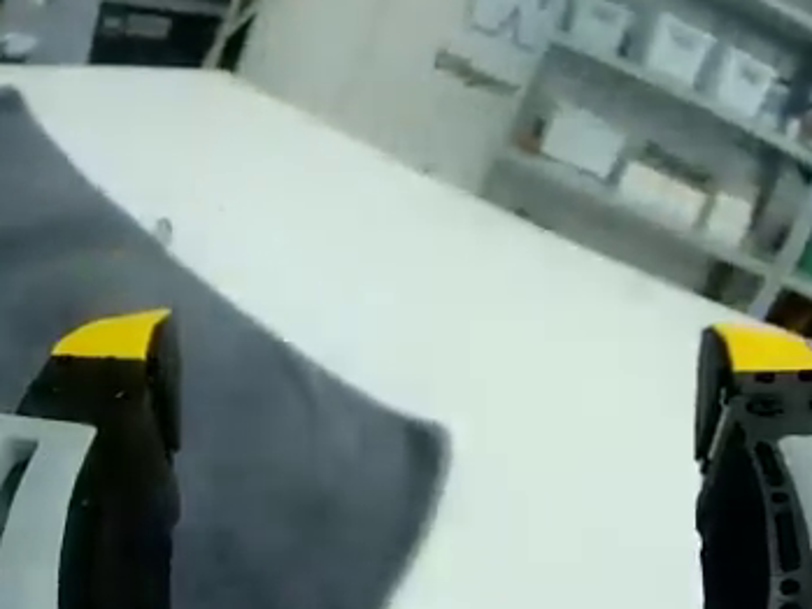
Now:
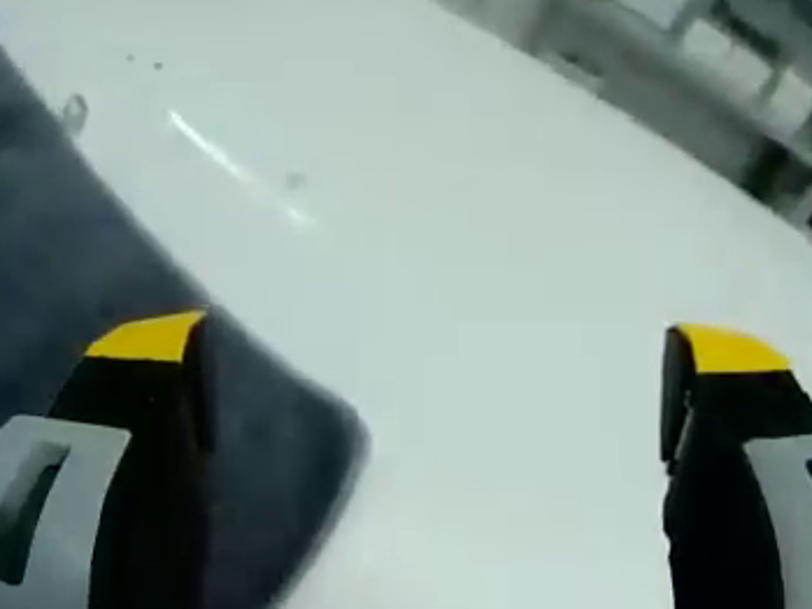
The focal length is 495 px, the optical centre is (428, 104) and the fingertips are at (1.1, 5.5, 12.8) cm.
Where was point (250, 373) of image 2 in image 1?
[348, 406]
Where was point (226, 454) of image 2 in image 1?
[336, 466]
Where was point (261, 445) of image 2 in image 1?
[368, 453]
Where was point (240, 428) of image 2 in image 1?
[351, 445]
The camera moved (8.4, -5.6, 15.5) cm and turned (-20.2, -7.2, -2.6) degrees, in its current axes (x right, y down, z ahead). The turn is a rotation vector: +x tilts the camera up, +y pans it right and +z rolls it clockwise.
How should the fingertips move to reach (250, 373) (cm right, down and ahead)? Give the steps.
In image 1: (348, 406)
Lens distortion: noticeable, but triangulation still works here
Without the rotation = (348, 406) rotated by (20.2, 7.2, 2.6) degrees = (410, 198)
Disparity in y = 198 - 373 = -175 px
Pixels from centre = 198 - 104 = 94 px
Depth = (focal length * move down - pixels from centre * move ahead) / disparity = (495 * (-5.6) - 94 * 15.5) / (-175) = (-2772 - 1457) / (-175) = -4229 / (-175) = 24.2 cm
Right of the camera: about -10.3 cm
Down from the camera: about 15.5 cm
Offset = (right, down, depth) - fingertips = (-10.3, 15.5, 24.2) - (1.1, 5.5, 12.8) = (-11.4, 10.0, 11.4) cm
Between the fingers? no
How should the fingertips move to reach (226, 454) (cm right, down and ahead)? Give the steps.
In image 1: (336, 466)
Lens distortion: too large to triangulate
Estimated depth: about 19.9 cm
Right of the camera: about -10.8 cm
Down from the camera: about 18.7 cm
Offset = (right, down, depth) - fingertips = (-10.8, 18.7, 19.9) - (1.1, 5.5, 12.8) = (-11.9, 13.2, 7.1) cm
Between the fingers? no
